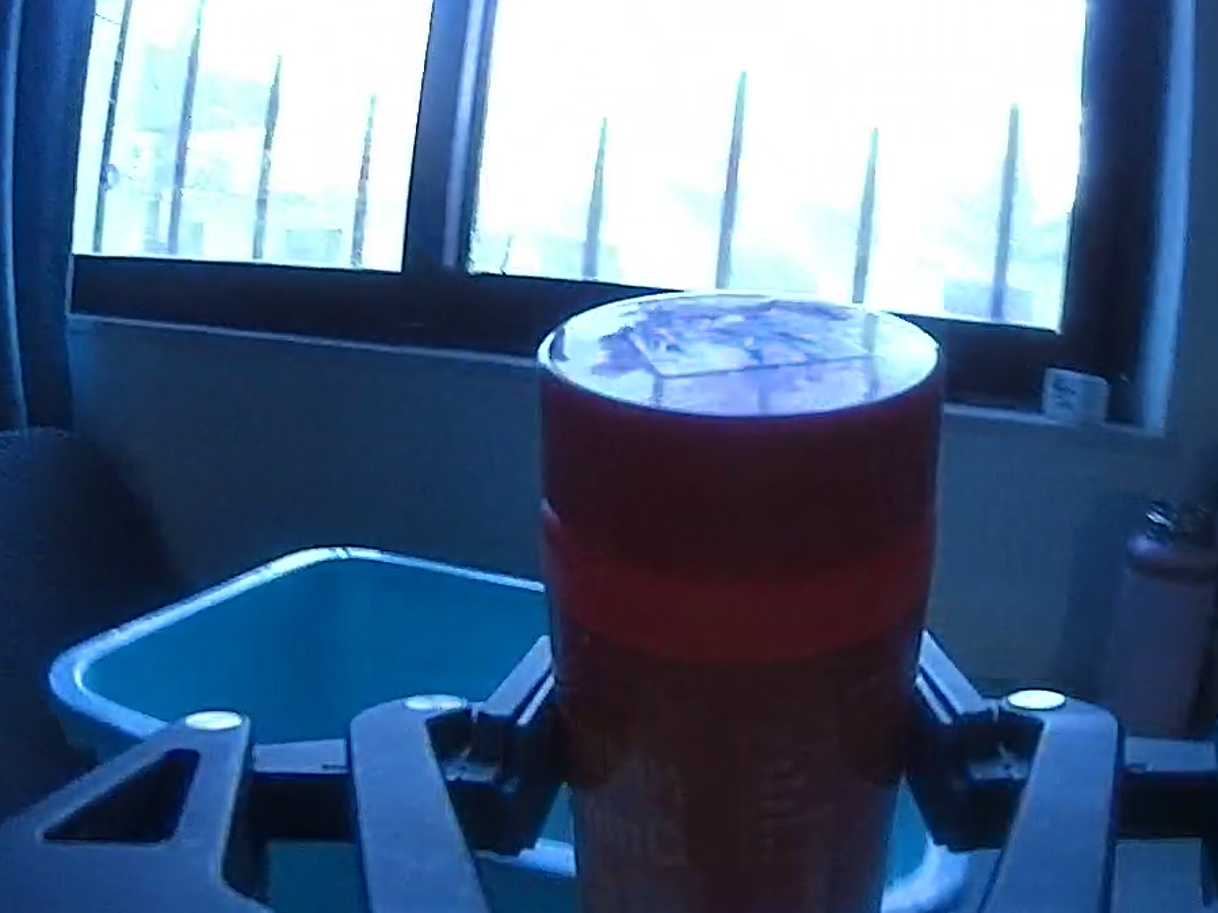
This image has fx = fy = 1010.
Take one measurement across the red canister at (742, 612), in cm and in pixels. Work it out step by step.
Real size ≈ 3.8 cm
Opposite edges: (550, 612), (923, 612)
Size in pixels = 923 − 550 = 373 px
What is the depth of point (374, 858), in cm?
6.6
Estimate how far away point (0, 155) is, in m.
0.830
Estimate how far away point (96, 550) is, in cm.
87.8
